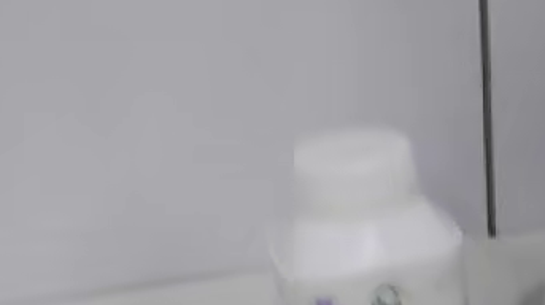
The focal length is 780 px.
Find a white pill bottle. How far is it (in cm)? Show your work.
Location: (366, 251)
Opposite edges: (277, 280), (461, 250)
Size in the image = sqrt((461 - 277)**2 + (280 - 250)**2) = 186 px
Actual size ~ 5.4 cm
Distance from the camera = focal length * actual size / size in the image = 780 * 5.4 / 186 = 22.6 cm
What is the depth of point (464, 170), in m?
0.417
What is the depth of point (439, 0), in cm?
37.8
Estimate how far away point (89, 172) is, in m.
0.401
